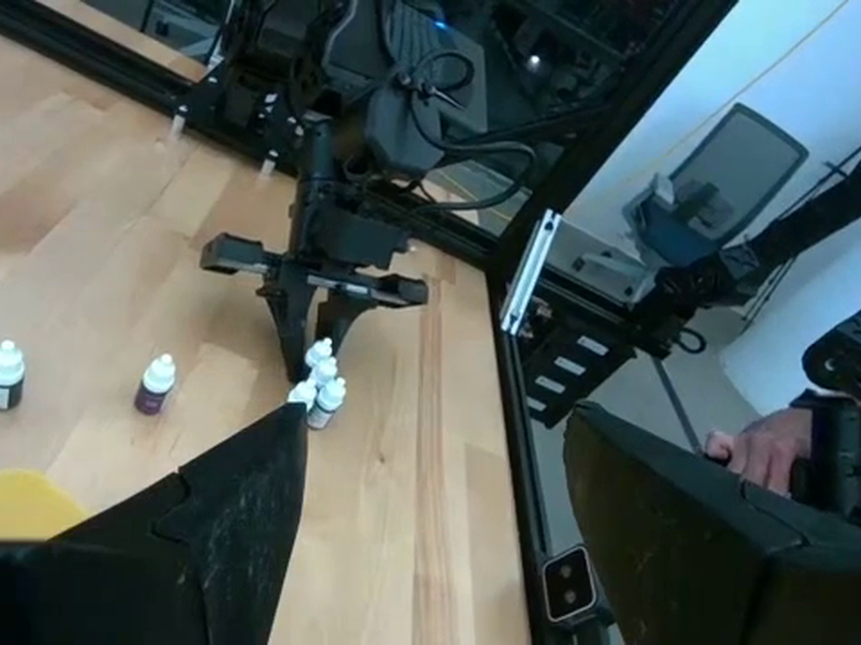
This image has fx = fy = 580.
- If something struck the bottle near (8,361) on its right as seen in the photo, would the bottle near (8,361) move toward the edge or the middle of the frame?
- The edge.
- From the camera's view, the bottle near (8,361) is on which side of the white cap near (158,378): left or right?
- Left.
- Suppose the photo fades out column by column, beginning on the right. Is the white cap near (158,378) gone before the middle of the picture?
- No.
